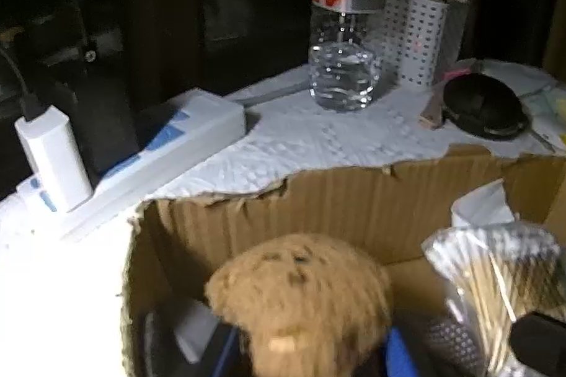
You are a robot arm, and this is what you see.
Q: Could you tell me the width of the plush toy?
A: 4.7 cm, roughly.
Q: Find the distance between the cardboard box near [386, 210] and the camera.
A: Its depth is about 18.8 cm.
